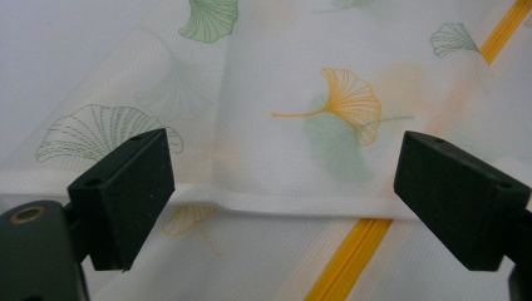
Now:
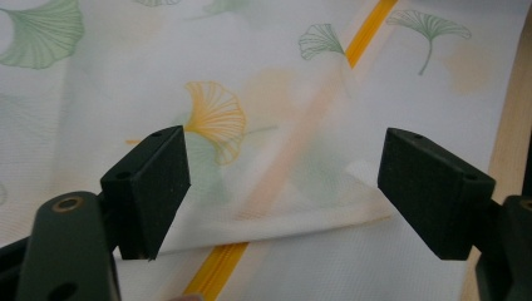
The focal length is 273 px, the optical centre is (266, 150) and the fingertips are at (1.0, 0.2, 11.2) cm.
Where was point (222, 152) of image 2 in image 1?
[361, 134]
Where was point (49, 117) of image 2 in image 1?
[213, 84]
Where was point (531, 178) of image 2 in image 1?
out of view
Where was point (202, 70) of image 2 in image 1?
[336, 59]
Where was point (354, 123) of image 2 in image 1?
[494, 120]
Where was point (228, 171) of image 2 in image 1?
[368, 151]
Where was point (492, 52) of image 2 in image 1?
out of view
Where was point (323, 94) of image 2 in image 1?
[459, 90]
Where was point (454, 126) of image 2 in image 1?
out of view
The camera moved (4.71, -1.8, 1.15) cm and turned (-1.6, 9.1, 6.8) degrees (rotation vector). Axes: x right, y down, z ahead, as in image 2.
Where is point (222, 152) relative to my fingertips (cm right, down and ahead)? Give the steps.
In image 1: (361, 134)
Lens distortion: small
Without the rotation = (361, 134) rotated by (1.6, -9.1, -6.8) degrees = (312, 119)
Parallax in x = 312 - 222 = 90 px
Pixels from centre = 312 - 266 = 46 px
Depth = (focal length × move right - pixels from centre × move ahead) / parallax = (273 × 4.71 - 46 × 1.15) / 90 = (1285.83 - 52.9) / 90 = 1232.93 / 90 = 13.7 cm
Right of the camera = (x - centre x) × depth / focal length = (222 - 266) × 13.7 / 273 = -2.2 cm
Down from the camera = (y - centre y) × depth / focal length = (152 - 150) × 13.7 / 273 = 0.1 cm
From the fingertips = (right, down, depth) - fingertips = (-2.2, 0.1, 13.7) - (1.0, 0.2, 11.2) = (-3.2, -0.1, 2.5) cm
Between the fingers? no
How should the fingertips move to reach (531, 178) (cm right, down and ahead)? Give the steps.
In image 1: out of view, so can't triangulate
Depth by eye ≈ 16.4 cm
Right of the camera ≈ 16.1 cm
Down from the camera ≈ 1.7 cm
From the fingertips = (right, down, depth) - fingertips = (16.1, 1.7, 16.4) - (1.0, 0.2, 11.2) = (15.1, 1.5, 5.2) cm
Between the fingers? no
